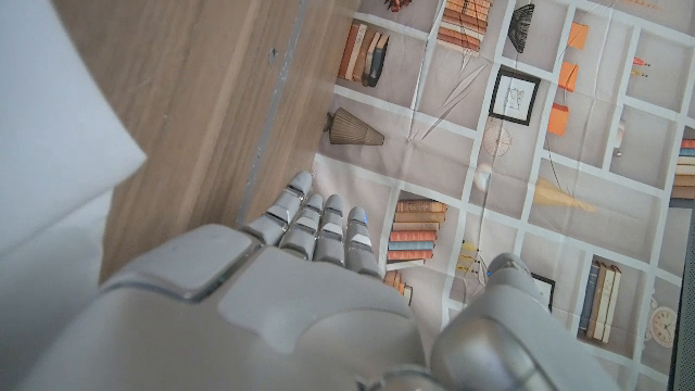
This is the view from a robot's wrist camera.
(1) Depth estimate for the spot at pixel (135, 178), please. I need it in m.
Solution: It's about 0.116 meters away.
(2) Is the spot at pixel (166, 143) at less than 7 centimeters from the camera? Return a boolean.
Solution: False
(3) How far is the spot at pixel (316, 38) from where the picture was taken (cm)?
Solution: I'd say 32.6 centimeters.
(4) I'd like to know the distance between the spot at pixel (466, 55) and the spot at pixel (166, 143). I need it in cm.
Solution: I get 61.5 centimeters.
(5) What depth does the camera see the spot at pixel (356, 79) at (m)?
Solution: 0.532 meters from the camera.
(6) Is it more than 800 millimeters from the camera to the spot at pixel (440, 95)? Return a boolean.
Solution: False
